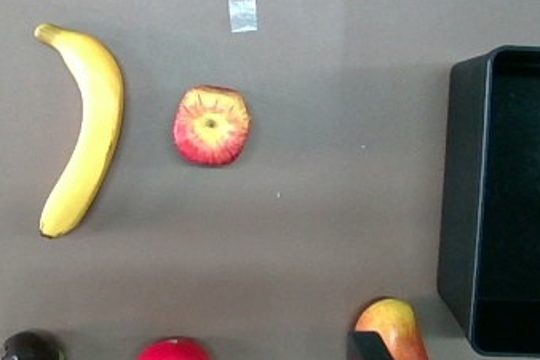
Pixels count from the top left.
Suppose the camera were aimed squarely at the banana. Which way, left or right, should it pan to center the apple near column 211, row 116?
a: right b: left
Answer: a: right
If the gripper were lined up over the apple but meant to reach the banana, which way should it shift in the image, right or left?
a: left b: right
Answer: a: left
